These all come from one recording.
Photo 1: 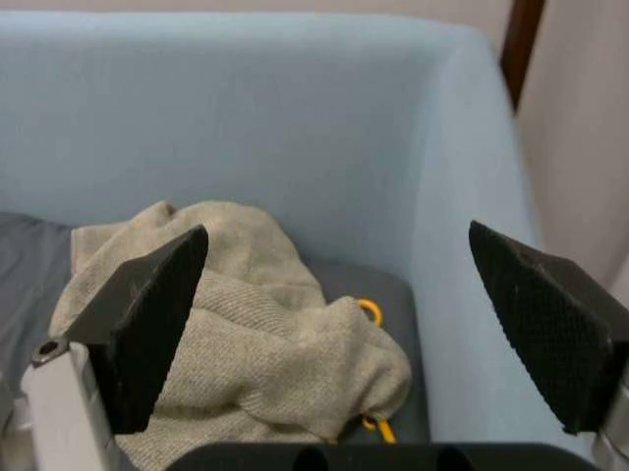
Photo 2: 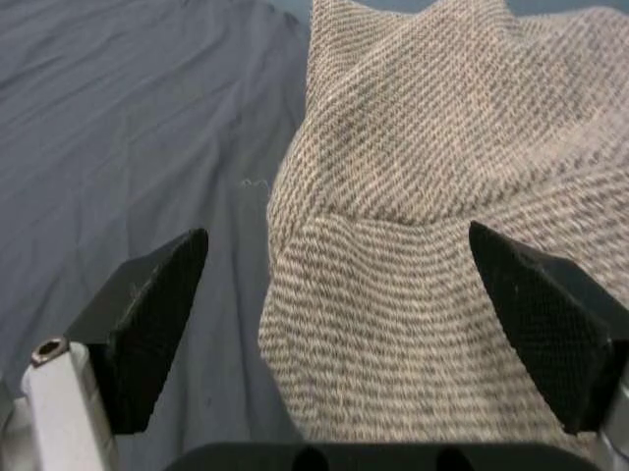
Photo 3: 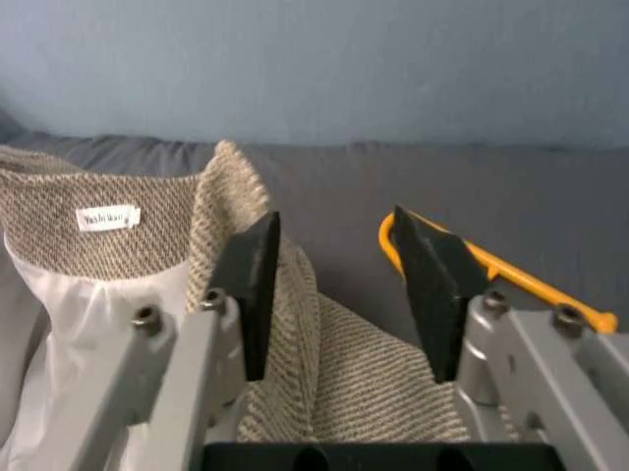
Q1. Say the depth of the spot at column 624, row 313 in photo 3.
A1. 10.5 in

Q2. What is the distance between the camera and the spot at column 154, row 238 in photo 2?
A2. 10.5 in

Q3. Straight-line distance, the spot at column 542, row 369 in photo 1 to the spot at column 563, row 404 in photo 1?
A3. 0.3 in

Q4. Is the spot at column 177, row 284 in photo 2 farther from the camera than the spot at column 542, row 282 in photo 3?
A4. no

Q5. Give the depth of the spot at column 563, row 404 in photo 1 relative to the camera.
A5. 3.2 in

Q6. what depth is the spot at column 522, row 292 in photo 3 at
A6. 11.6 in

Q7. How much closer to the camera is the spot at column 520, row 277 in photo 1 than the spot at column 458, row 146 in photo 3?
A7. 14.2 in

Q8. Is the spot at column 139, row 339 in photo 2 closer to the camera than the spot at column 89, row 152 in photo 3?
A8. yes

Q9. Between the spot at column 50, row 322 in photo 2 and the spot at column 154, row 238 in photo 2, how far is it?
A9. 3.2 in

